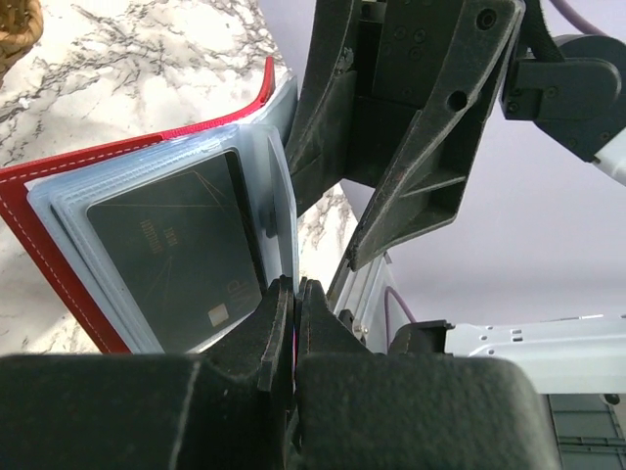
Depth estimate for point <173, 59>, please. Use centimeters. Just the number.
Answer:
34.7
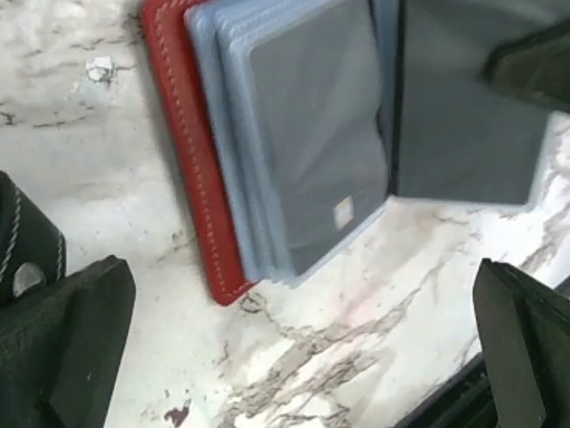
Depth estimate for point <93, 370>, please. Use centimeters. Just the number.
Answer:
13.2
